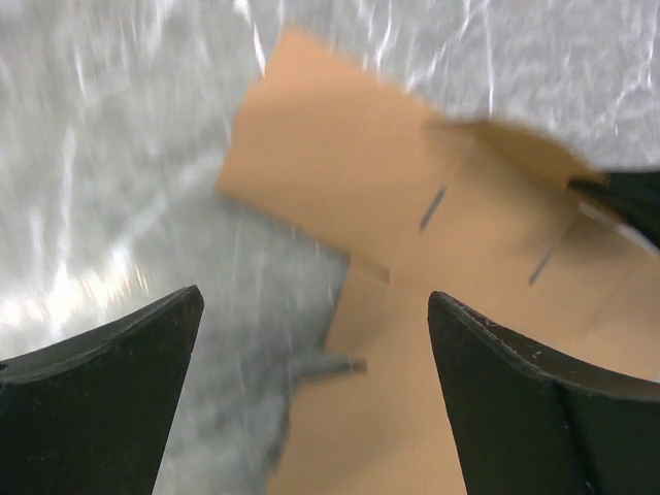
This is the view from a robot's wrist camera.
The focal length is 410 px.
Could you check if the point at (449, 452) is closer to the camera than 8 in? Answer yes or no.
No.

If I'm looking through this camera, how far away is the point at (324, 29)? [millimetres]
The point at (324, 29) sits about 291 mm away.

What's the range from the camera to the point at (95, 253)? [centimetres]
Approximately 21.7 cm.

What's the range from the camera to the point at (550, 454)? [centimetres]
About 6.6 cm.

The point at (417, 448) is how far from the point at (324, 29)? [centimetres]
About 29.6 cm, straight-line.

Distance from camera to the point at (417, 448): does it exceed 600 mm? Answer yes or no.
No.

